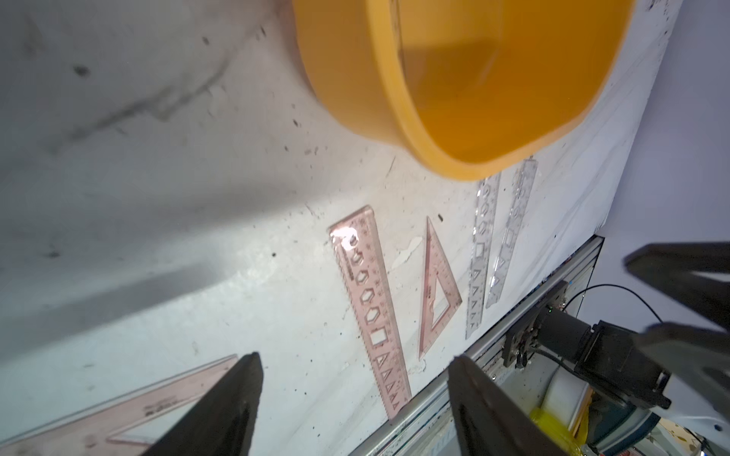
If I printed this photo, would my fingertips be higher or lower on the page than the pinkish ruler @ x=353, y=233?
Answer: lower
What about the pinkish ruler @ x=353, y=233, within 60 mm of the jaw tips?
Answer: no
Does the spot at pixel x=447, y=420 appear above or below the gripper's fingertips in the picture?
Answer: below
